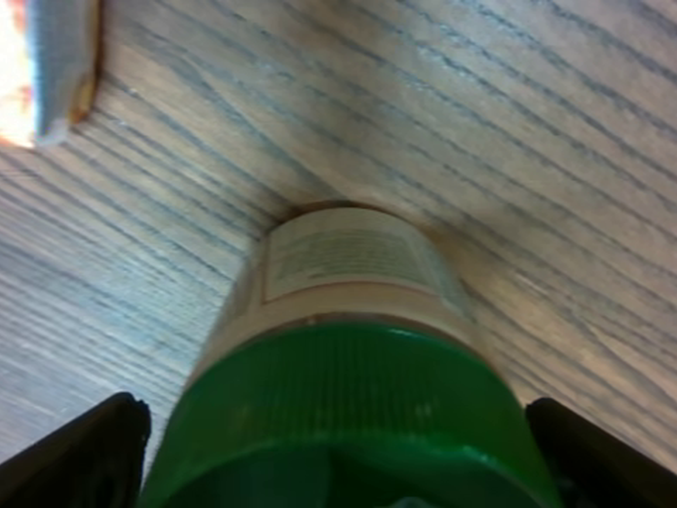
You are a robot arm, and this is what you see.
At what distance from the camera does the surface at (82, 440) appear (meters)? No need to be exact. 0.07 meters
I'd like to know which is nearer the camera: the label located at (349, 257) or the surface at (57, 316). The label located at (349, 257)
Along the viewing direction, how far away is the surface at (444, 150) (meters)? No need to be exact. 0.12 meters
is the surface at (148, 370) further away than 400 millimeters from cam No
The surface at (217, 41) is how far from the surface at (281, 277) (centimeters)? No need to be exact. 6 centimeters
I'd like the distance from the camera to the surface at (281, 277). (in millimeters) 89 millimeters
